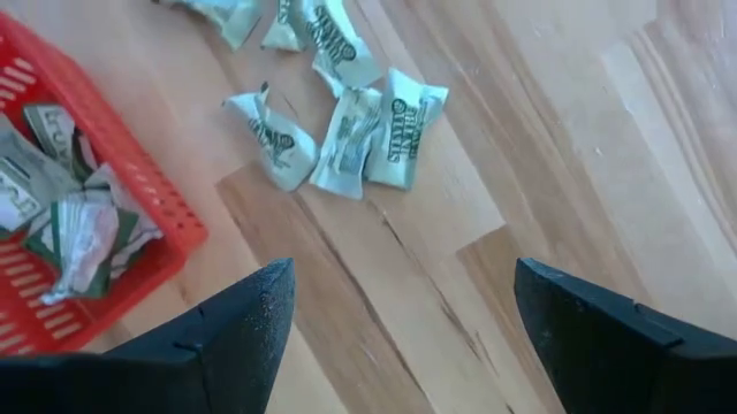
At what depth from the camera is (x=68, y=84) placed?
17.0 centimetres

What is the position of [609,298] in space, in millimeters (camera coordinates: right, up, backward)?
(49, -19, -78)

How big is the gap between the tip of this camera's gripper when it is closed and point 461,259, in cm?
10.7

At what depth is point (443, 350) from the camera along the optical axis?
211 mm

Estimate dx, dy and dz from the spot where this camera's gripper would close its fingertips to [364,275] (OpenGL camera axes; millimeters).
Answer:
(-17, -19, -101)

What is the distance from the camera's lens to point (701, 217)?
0.204 metres

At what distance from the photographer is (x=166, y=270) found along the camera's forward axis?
0.513 feet

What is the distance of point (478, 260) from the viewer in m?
0.209

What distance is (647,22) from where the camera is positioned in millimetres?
200

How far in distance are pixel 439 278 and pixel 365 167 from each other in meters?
0.075

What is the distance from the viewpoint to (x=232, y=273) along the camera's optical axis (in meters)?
0.213

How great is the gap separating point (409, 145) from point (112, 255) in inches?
6.50

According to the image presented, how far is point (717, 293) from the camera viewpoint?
8.08 inches

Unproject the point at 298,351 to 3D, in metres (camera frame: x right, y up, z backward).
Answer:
(-0.044, -0.082, -0.213)

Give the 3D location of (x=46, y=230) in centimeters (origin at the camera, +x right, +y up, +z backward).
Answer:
(-17.2, -1.2, -19.4)

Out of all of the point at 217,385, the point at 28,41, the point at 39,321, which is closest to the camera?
the point at 217,385

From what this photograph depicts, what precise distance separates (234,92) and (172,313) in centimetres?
13.2

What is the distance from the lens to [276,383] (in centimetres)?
21.4

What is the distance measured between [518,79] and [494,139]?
0.035 m

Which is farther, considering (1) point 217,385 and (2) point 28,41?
(2) point 28,41

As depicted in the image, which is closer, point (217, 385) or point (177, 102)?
point (217, 385)

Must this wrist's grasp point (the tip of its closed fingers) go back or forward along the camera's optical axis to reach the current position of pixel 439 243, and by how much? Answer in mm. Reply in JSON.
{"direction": "forward", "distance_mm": 100}

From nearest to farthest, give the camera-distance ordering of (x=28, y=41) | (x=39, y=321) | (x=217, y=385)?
(x=217, y=385), (x=28, y=41), (x=39, y=321)

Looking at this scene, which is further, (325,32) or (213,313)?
(325,32)

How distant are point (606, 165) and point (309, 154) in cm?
16.3

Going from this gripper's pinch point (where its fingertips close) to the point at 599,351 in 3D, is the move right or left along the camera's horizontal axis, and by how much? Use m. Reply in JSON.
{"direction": "right", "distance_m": 0.033}

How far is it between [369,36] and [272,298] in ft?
0.546
